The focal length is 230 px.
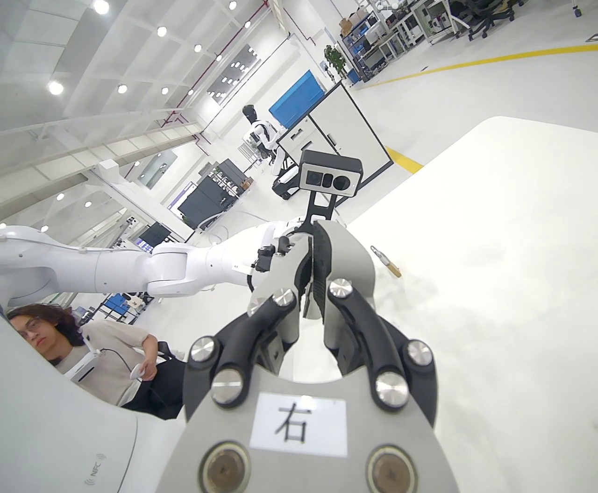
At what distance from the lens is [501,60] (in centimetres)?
205.2

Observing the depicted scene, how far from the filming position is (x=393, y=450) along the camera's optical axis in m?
0.051

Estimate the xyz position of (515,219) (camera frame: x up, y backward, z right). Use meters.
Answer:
(0.019, -0.289, 0.297)

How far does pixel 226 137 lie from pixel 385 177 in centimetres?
569.5

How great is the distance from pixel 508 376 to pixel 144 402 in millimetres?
1310

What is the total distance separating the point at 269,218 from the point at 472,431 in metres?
3.523

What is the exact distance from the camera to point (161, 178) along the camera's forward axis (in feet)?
20.704

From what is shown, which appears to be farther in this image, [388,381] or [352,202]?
[352,202]

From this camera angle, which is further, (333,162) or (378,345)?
(333,162)

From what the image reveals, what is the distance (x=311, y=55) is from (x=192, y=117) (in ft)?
12.468

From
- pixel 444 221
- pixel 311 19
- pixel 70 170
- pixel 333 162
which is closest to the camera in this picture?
pixel 333 162

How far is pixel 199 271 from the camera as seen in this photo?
434mm

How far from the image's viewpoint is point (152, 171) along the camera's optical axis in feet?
20.243

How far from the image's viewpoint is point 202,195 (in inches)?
205.49

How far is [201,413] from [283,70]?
735.2 cm

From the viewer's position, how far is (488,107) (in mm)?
1718

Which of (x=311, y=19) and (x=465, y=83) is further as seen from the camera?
(x=311, y=19)

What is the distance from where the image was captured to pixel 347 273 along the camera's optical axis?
10.2 centimetres

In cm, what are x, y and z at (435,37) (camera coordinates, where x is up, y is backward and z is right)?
(394.4, -420.5, 277.4)

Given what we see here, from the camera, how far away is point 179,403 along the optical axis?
0.983 metres

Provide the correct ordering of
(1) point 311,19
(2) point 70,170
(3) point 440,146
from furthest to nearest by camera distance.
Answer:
(1) point 311,19
(2) point 70,170
(3) point 440,146

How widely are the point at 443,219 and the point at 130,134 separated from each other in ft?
23.978

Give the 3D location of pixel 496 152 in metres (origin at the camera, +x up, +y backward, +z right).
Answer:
(0.147, -0.387, 0.362)
